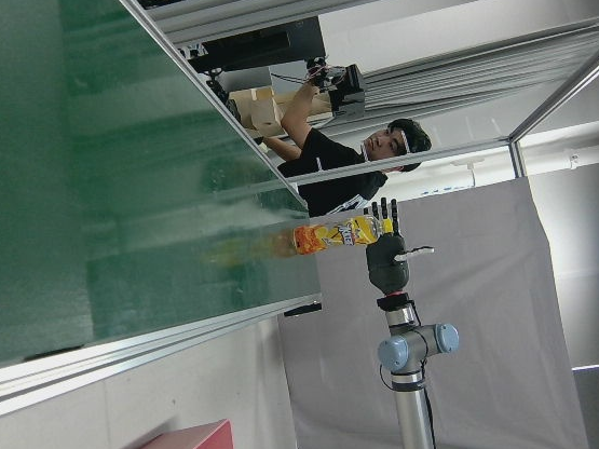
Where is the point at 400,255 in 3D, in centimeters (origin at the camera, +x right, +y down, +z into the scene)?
(27.8, 8.4, 137.5)

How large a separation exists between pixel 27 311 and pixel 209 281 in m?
0.26

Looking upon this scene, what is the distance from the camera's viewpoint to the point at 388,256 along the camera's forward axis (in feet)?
4.54

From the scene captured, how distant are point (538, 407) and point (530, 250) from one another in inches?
19.32

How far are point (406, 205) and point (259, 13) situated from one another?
121.3cm

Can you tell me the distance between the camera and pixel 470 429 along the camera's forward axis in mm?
1612

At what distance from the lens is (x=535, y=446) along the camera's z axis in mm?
1578

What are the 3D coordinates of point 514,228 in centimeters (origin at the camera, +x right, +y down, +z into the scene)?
(71.3, 1.2, 167.1)

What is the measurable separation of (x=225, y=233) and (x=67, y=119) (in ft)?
0.98

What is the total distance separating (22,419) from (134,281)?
278 mm

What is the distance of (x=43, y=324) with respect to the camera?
222 millimetres

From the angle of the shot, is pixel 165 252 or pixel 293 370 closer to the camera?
pixel 165 252

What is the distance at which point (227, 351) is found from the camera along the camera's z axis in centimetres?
113.4

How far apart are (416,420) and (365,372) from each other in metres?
0.48

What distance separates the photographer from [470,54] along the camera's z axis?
2.64 m

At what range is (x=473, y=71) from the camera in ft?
9.13

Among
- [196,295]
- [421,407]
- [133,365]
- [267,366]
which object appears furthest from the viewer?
[267,366]

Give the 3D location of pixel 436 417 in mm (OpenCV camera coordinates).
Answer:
(442, 622, 1635)

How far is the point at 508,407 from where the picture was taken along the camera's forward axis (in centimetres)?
160.1

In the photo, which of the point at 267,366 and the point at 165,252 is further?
the point at 267,366

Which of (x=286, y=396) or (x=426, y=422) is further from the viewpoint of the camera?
(x=286, y=396)

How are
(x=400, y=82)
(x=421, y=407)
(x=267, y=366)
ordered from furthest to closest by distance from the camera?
(x=400, y=82)
(x=267, y=366)
(x=421, y=407)

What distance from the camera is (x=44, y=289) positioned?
226 millimetres
